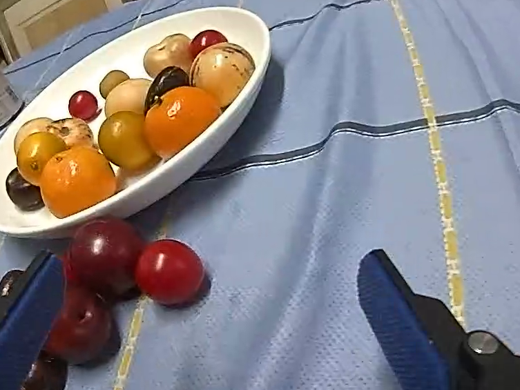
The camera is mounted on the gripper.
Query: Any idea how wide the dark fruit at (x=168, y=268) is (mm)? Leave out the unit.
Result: 32
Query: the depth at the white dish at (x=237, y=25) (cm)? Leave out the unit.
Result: 33.4
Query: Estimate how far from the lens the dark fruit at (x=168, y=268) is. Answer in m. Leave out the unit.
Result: 0.183
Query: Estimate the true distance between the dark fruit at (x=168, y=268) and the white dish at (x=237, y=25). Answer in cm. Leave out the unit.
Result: 21.8
